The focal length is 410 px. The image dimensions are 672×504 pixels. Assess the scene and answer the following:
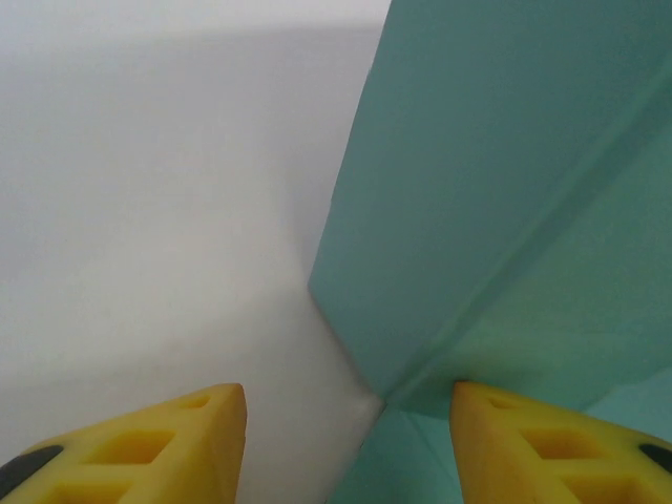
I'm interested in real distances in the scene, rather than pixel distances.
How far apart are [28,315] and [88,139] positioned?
0.182 feet

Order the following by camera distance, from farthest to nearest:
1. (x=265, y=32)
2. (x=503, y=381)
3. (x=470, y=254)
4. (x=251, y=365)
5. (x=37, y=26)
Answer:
(x=265, y=32) → (x=37, y=26) → (x=251, y=365) → (x=503, y=381) → (x=470, y=254)

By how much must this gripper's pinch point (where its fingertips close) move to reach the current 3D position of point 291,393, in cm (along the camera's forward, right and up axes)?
(2.0, -1.3, -0.4)

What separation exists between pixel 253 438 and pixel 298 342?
0.092 ft

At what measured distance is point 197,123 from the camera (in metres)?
0.14

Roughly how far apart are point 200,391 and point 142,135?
3.39 inches

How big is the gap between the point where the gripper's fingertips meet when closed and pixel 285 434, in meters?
0.02

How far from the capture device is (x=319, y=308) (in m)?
0.13

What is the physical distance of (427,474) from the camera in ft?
0.37

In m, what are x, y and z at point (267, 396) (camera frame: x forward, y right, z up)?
(0.110, -0.017, -0.039)

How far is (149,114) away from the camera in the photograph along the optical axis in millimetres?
135

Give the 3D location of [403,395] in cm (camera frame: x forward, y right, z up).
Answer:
(9.5, 1.7, -3.3)

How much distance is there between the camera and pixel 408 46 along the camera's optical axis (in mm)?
69

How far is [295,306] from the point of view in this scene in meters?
0.12

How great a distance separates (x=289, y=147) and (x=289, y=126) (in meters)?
0.01

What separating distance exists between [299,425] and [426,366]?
0.04m

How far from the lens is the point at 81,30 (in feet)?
0.46

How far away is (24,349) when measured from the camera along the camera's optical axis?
9.4 cm

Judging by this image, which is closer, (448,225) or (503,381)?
(448,225)

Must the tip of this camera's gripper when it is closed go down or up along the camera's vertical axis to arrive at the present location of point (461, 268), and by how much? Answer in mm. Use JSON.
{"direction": "up", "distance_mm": 32}

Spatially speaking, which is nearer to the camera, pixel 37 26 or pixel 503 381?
pixel 503 381

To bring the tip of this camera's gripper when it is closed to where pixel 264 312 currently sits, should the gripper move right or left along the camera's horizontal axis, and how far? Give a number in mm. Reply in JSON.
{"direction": "left", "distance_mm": 22}

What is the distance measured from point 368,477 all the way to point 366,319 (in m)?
0.04

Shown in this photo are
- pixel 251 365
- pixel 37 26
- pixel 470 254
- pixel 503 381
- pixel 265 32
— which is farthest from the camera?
pixel 265 32

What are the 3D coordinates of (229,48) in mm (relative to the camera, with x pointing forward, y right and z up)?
(162, -41, 80)

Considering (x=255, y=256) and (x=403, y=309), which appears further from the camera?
(x=255, y=256)

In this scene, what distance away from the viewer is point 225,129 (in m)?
0.14
